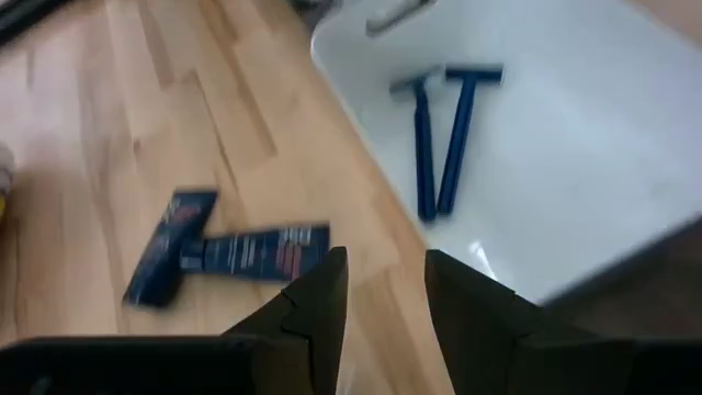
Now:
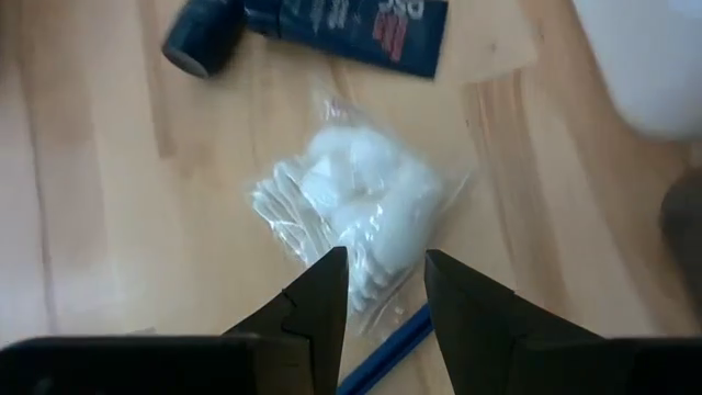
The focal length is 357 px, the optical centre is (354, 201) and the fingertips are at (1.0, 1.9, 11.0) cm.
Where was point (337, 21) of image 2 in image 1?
[248, 259]
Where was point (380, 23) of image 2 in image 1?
[280, 254]
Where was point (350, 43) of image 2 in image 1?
[260, 274]
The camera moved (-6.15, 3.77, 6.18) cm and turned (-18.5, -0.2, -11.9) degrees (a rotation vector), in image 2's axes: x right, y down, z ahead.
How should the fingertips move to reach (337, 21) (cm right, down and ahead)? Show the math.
In image 1: (248, 259)
Lens distortion: small
With the camera's turn undone = (248, 259) rotated by (18.5, 0.2, 11.9) degrees = (251, 120)
Shift in y = 120 - 21 = 99 px
Pixels from centre = 120 - 201 = -81 px
Depth = (focal length * move down - pixels from centre * move ahead) / shift = (357 * 3.77 - (-81) * 6.18) / 99 = (1345.89 - (-500.58)) / 99 = 1846.47 / 99 = 18.7 cm
Right of the camera = (x - centre x) * depth / focal length = (337 - 354) * 18.7 / 357 = -0.9 cm
Down from the camera = (y - centre y) * depth / focal length = (21 - 201) * 18.7 / 357 = -9.4 cm
Offset = (right, down, depth) - fingertips = (-0.9, -9.4, 18.7) - (1.0, 1.9, 11.0) = (-1.9, -11.3, 7.7) cm
Would the fingertips close on that exact spot? no
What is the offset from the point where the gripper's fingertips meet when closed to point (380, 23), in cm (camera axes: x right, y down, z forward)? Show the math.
In image 1: (280, 254)
Lens distortion: small
With the camera's turn undone = (280, 254) rotated by (18.5, 0.2, 11.9) degrees = (283, 122)
Shift in y = 122 - 23 = 99 px
Pixels from centre = 122 - 201 = -79 px
Depth = (focal length * move down - pixels from centre * move ahead) / shift = (357 * 3.77 - (-79) * 6.18) / 99 = (1345.89 - (-488.22)) / 99 = 1834.11 / 99 = 18.5 cm
Right of the camera = (x - centre x) * depth / focal length = (380 - 354) * 18.5 / 357 = 1.3 cm
Down from the camera = (y - centre y) * depth / focal length = (23 - 201) * 18.5 / 357 = -9.2 cm
Offset = (right, down, depth) - fingertips = (1.3, -9.2, 18.5) - (1.0, 1.9, 11.0) = (0.3, -11.1, 7.5) cm
Would the fingertips close on that exact spot? no
